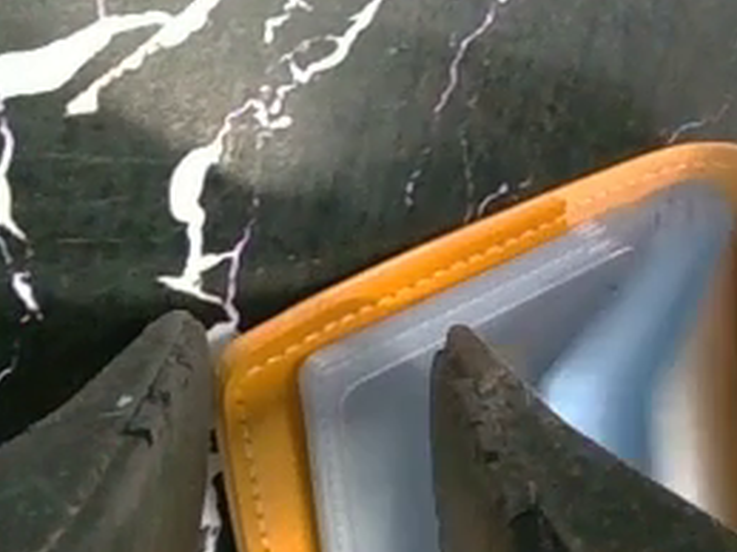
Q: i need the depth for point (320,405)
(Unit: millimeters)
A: About 162 millimetres
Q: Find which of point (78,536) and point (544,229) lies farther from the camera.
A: Point (544,229)
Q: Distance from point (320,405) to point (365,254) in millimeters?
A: About 21 millimetres
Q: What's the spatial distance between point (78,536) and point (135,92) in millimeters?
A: About 65 millimetres
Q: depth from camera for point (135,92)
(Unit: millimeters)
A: About 136 millimetres
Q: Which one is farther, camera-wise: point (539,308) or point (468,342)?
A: Point (539,308)
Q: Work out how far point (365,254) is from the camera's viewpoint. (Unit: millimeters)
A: About 161 millimetres
